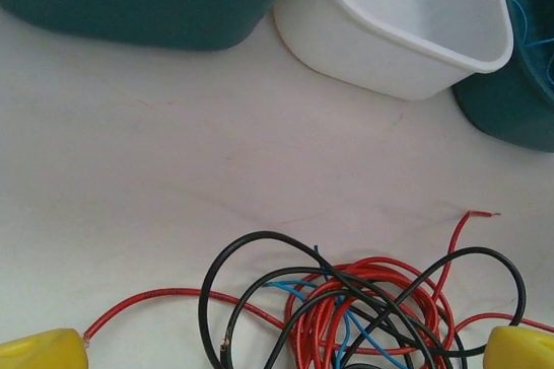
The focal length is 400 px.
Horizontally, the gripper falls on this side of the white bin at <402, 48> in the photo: left
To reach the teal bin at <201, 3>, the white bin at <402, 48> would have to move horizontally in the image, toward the left.
